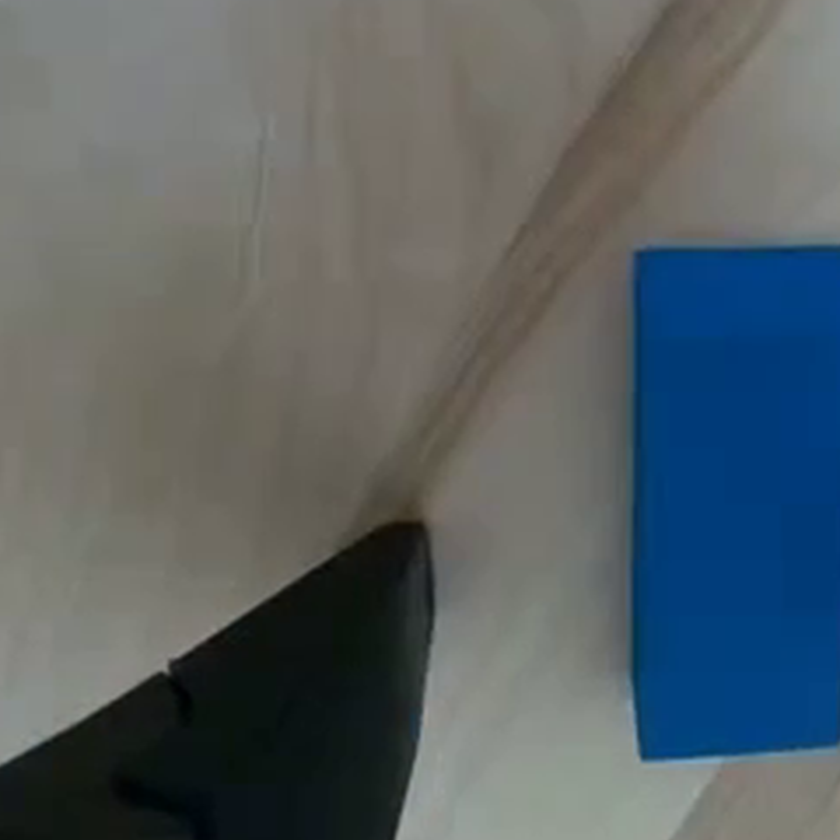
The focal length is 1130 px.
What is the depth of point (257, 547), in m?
0.107
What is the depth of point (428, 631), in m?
0.104
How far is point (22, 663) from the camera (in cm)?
10.8
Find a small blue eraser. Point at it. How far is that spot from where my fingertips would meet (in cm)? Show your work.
Where the fingertips would meet: pixel (670, 560), depth ≈ 11.0 cm
Small blue eraser: pixel (747, 313), depth ≈ 10.0 cm
Ahead = object depth − fingertip depth = 10.0 − 11.0 = -1.0 cm
Right of the fingertips ≈ 0.6 cm
Down from the fingertips ≈ -2.3 cm
Total distance = √(ahead² + right² + down²) = √((-1.0)² + 0.6² + (-2.3)²) = 2.6 cm
